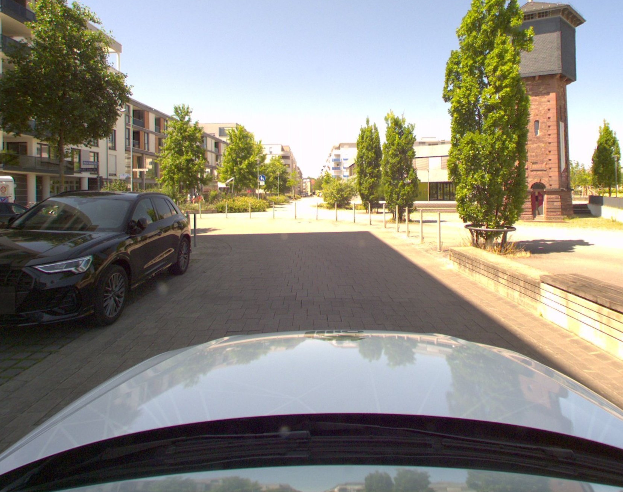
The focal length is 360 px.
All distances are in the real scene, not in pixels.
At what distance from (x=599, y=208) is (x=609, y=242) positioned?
30.6 m

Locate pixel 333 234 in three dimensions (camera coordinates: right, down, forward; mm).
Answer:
(825, -433, 13211)

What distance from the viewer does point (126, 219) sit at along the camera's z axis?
6.21 meters

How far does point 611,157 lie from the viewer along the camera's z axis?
33570mm

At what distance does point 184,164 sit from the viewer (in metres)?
29.1

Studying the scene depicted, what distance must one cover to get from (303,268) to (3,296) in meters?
4.50

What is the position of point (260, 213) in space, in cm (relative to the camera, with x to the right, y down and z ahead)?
(-372, -241, 2701)

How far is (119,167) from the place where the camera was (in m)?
41.6

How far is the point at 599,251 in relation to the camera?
358 inches

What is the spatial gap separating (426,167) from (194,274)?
51.3m

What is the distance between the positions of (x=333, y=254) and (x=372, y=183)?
58.5 ft

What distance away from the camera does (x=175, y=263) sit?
23.3 ft

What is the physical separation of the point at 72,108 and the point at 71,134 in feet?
3.46

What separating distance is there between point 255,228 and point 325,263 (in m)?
8.95

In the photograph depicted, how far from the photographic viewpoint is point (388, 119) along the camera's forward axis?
17308mm

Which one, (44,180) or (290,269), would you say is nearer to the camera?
(290,269)

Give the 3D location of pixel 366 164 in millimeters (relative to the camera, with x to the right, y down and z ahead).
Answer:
(3992, -5697, 25336)

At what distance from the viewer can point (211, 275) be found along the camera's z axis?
7.12 metres

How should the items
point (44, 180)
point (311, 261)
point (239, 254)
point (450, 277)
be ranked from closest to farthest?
point (450, 277)
point (311, 261)
point (239, 254)
point (44, 180)

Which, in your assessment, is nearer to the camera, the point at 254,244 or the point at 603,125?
the point at 254,244

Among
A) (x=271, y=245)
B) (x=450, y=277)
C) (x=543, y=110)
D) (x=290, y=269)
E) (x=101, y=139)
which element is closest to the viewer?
(x=450, y=277)

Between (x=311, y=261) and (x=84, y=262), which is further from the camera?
(x=311, y=261)

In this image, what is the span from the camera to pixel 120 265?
15.9ft
